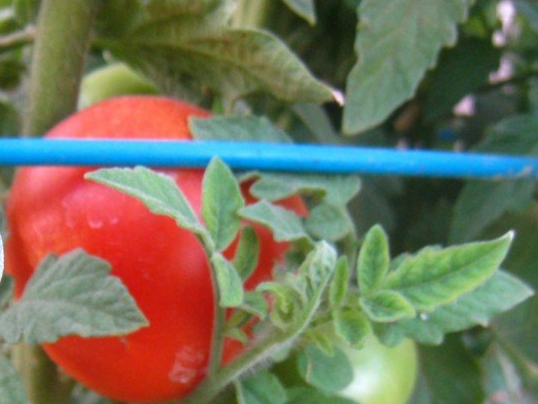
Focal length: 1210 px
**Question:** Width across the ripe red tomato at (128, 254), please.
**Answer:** Around 0.070 metres.

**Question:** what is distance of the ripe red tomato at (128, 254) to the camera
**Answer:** Around 0.279 metres.

